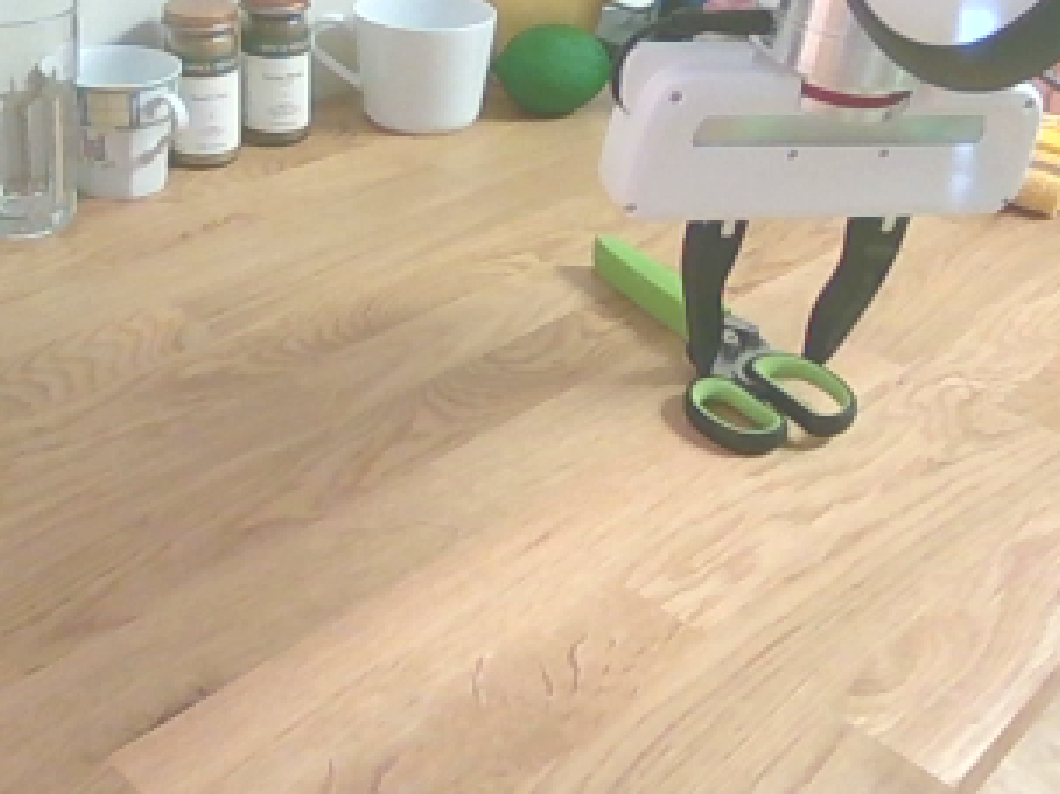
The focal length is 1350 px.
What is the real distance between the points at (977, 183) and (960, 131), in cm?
3.1
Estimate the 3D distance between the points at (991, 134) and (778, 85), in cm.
11.4
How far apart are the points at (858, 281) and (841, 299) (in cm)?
1.5
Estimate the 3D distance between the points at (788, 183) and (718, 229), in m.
0.04
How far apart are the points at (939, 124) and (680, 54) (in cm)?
13.1
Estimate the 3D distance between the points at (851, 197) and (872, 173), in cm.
1.5
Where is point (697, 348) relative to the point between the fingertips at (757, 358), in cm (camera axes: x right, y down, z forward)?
-3.5, -0.8, -2.5
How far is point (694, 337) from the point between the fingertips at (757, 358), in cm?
4.9
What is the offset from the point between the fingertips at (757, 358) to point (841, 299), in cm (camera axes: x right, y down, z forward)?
3.7, -3.2, -2.0
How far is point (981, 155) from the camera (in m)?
0.62
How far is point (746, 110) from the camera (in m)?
0.59
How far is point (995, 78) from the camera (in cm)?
43.7
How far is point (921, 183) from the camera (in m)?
0.63
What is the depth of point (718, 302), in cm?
65.2
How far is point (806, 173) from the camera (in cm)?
61.1
